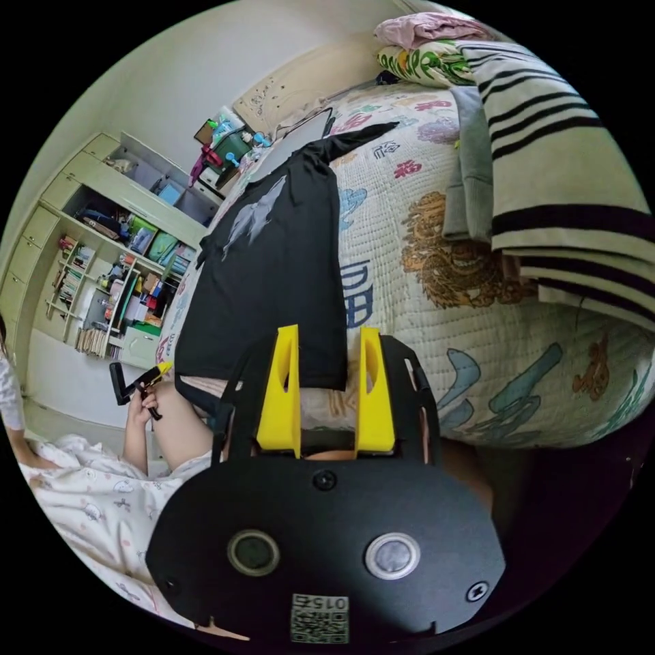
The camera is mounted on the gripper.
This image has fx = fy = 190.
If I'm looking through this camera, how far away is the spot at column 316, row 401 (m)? 0.238
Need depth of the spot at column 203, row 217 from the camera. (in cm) 258.1
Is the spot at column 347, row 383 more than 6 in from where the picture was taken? Yes.
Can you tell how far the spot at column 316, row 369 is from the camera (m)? 0.232
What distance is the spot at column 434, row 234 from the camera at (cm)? 19.5
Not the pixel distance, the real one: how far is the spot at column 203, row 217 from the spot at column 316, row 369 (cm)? 383.0
